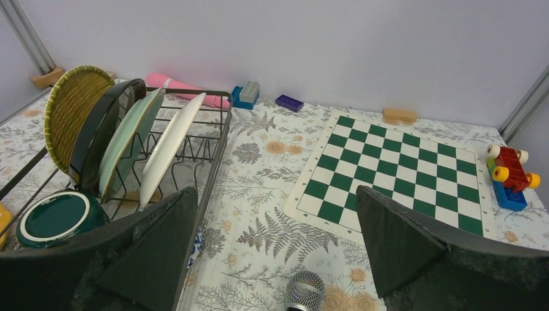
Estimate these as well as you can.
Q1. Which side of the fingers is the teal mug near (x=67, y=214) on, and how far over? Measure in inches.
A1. left: 9.8 inches

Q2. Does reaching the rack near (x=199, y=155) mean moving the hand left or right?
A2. left

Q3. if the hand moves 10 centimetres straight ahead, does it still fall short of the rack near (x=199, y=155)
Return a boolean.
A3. true

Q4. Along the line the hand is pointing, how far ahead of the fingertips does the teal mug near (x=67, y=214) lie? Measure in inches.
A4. 3.1 inches

